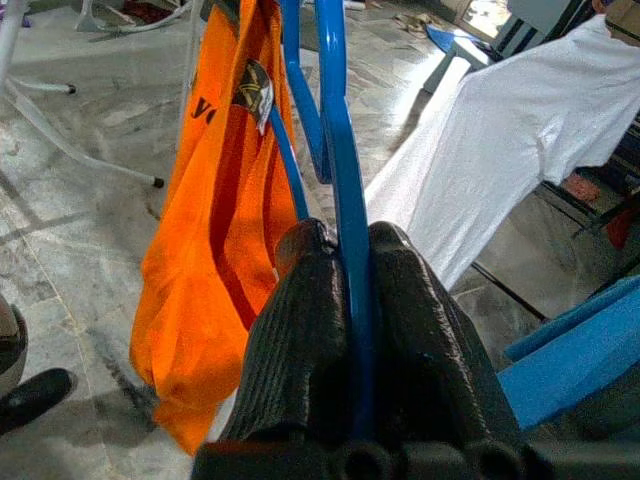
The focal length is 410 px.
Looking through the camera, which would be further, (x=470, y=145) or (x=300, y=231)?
(x=470, y=145)

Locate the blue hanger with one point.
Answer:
[334, 149]

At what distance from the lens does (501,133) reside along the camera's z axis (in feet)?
2.24

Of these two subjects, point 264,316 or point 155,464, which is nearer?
point 264,316

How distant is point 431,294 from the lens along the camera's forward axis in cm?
6.5

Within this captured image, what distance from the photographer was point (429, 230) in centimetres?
80.0

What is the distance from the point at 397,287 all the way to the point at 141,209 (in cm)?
110.2

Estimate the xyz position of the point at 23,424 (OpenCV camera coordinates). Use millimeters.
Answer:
(-515, 322, 690)

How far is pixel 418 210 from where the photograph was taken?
76.4cm

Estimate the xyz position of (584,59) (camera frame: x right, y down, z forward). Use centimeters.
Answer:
(40.0, -27.1, 61.4)

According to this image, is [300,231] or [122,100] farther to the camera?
[122,100]

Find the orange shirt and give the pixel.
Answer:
(215,229)

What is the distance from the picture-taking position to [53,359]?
777mm

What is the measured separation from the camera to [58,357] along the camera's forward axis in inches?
30.81

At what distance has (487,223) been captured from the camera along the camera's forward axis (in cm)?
80.1

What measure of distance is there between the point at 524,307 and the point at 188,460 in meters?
0.99

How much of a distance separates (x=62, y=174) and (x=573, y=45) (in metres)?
1.15

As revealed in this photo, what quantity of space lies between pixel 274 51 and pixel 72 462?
798 millimetres

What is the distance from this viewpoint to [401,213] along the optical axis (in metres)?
0.75
